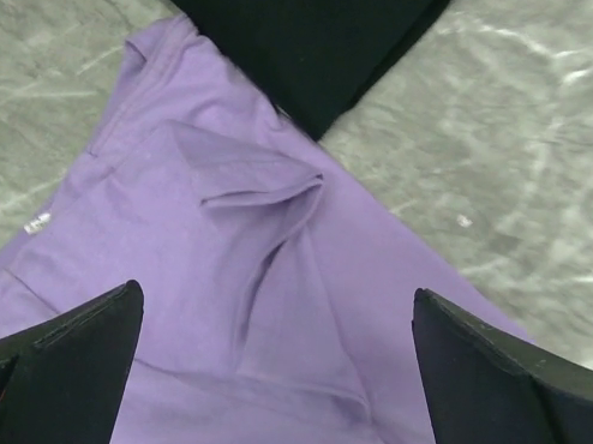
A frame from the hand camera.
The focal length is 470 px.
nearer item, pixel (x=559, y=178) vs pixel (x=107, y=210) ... pixel (x=107, y=210)
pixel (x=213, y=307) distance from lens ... 10.7 in
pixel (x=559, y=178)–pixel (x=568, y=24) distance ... 3.9 in
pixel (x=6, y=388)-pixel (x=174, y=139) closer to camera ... pixel (x=6, y=388)
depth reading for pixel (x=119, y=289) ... 5.3 in
